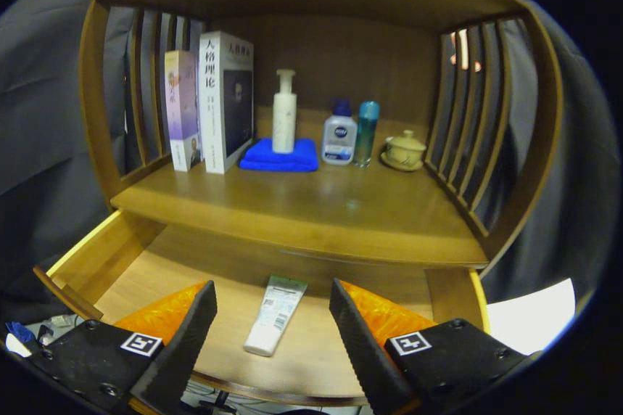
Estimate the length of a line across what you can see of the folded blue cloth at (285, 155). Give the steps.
Physical span ≈ 12.9 cm
Endpoints: (244, 155), (317, 155)
Apparent span = 317 − 244 = 73 px
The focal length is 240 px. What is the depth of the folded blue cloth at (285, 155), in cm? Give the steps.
Depth = focal length × physical span ÷ apparent span = 240 × 12.9 ÷ 73 = 42.4 cm
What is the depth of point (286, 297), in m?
0.273
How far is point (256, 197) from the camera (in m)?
0.323
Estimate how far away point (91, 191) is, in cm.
70.6
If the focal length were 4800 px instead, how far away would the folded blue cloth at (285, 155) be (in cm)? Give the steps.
Depth = focal length × physical span ÷ apparent span = 4800 × 12.9 ÷ 73 = 848.2 cm
